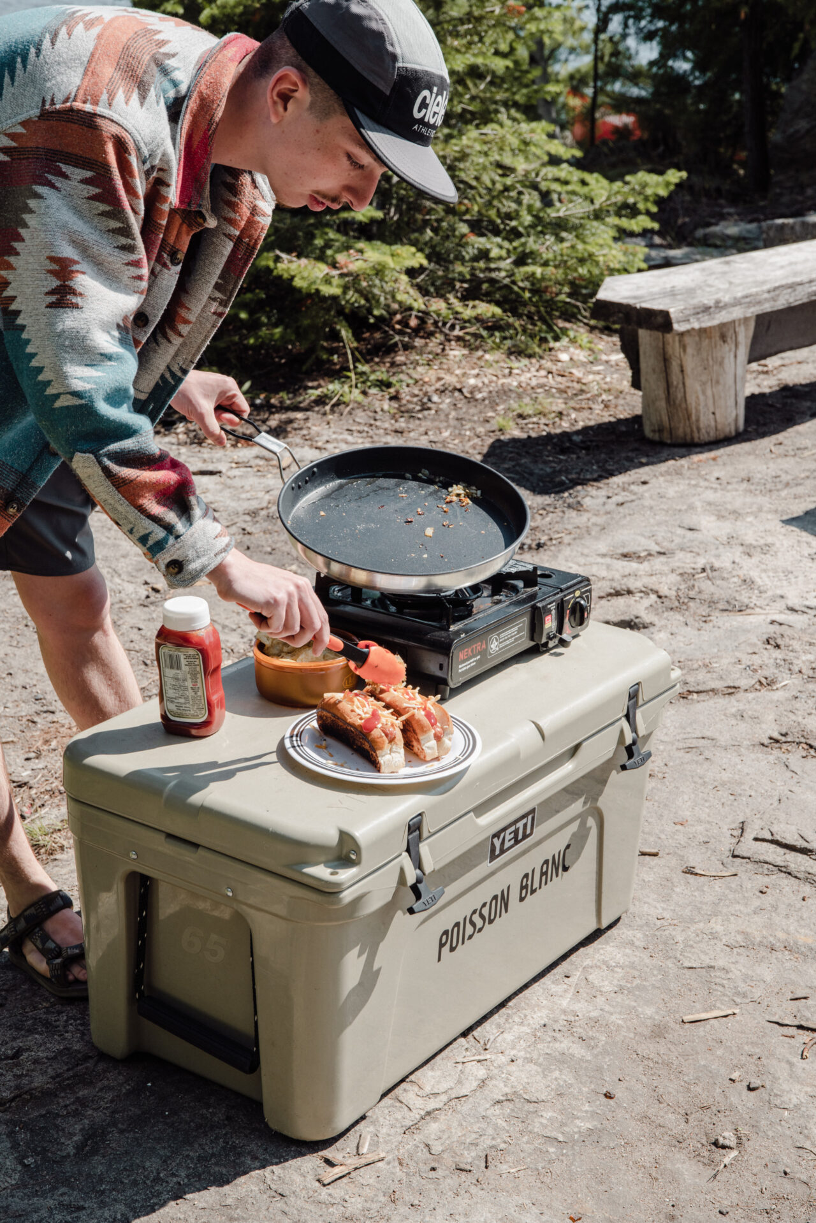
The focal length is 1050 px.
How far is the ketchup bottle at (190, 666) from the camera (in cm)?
177.2
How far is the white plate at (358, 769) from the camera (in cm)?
174.4
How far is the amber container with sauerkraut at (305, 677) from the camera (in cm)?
192.5
